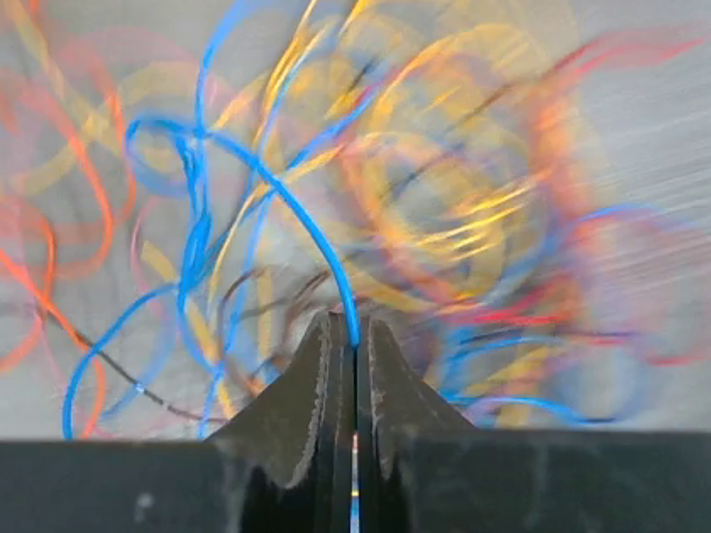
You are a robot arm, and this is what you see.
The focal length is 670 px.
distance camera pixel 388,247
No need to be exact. Roughly 33 centimetres
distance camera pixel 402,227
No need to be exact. Roughly 33 centimetres
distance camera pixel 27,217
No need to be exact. Roughly 29 centimetres
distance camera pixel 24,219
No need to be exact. Roughly 29 centimetres
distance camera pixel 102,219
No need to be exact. Roughly 30 centimetres
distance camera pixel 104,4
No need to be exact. Roughly 30 centimetres
